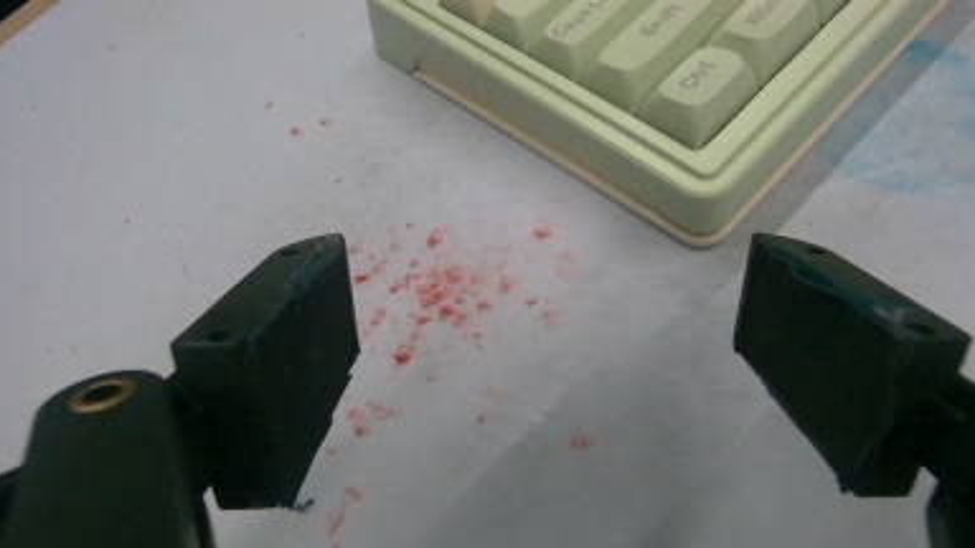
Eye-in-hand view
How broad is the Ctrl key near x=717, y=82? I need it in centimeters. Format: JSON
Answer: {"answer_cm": 2.2}
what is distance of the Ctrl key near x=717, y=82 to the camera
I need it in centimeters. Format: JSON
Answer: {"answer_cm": 12.2}
